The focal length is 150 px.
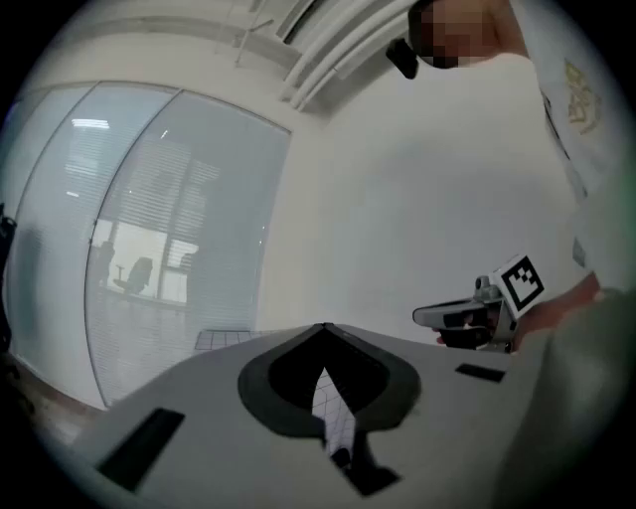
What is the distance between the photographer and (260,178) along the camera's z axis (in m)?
0.930

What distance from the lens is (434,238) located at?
408 millimetres

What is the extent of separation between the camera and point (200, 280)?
680mm

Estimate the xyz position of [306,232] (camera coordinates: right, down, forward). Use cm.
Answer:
(-9.7, -15.5, 110.0)

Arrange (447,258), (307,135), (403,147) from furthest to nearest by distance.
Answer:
(307,135)
(403,147)
(447,258)

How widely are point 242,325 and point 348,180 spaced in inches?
41.87

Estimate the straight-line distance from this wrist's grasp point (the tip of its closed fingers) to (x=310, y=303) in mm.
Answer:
810

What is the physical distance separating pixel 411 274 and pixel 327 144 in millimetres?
1267

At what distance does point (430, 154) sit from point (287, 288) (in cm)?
104.0

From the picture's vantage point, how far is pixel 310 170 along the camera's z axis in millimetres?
1188

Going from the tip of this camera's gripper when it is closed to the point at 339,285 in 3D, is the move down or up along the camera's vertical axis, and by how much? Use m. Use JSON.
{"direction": "down", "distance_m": 0.107}

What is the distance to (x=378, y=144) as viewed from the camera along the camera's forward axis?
0.680 metres

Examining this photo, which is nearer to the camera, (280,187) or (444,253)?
(444,253)

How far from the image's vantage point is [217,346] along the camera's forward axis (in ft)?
1.740

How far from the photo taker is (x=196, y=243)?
684mm

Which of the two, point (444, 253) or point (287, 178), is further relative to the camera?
point (287, 178)

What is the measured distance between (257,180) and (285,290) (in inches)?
30.28

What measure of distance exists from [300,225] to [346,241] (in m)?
0.457

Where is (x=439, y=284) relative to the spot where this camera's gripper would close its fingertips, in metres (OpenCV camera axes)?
(0.348, 0.041, 0.261)

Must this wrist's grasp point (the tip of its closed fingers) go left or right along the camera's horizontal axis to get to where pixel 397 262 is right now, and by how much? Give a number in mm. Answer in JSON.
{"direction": "right", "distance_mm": 270}

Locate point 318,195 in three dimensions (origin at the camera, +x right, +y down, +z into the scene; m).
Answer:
(-0.009, -0.429, 1.072)

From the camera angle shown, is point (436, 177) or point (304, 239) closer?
point (436, 177)

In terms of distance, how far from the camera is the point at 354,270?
0.662 metres

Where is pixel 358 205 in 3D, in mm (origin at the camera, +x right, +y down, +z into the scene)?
(195, -242, 727)

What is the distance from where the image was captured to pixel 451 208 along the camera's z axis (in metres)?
0.372

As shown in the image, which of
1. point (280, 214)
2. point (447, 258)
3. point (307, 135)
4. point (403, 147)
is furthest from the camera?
point (307, 135)

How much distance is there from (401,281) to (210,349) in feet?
2.665
